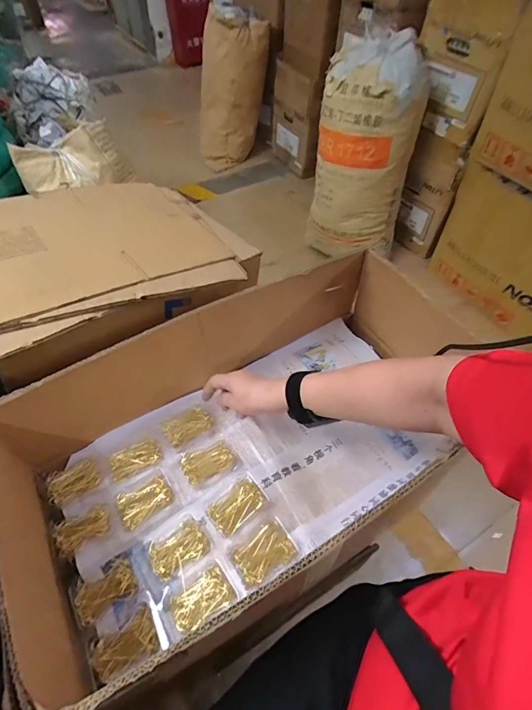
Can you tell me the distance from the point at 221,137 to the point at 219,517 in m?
2.365

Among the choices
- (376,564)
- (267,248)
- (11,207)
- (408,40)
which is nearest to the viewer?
(11,207)

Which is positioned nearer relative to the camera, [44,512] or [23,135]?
[44,512]

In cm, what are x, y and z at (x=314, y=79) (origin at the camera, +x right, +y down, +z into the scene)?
(24.7, -139.9, 200.2)

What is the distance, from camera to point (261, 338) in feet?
2.248

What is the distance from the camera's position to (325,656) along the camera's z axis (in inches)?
14.90

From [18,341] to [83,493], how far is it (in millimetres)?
230

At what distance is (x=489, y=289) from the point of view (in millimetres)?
1495

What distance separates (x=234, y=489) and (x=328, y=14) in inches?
83.73

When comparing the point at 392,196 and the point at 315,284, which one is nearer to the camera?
the point at 315,284

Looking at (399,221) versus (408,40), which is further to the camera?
(399,221)

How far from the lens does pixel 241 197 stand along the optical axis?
5.636 ft

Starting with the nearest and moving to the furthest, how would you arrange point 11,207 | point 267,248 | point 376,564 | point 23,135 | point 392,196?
1. point 11,207
2. point 376,564
3. point 23,135
4. point 392,196
5. point 267,248

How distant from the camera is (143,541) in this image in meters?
0.525

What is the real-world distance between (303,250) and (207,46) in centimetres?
127.8

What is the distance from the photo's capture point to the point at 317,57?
6.495 ft

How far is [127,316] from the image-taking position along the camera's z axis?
2.138 ft

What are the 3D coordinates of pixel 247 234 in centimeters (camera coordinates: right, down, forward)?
(-8.4, -54.8, 179.1)

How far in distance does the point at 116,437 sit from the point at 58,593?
21.5cm

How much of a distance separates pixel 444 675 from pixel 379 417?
0.220 meters

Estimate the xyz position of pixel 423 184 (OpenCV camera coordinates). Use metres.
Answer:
(0.665, -0.719, 1.663)

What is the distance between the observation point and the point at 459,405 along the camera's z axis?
12.93 inches

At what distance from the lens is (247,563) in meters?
0.482
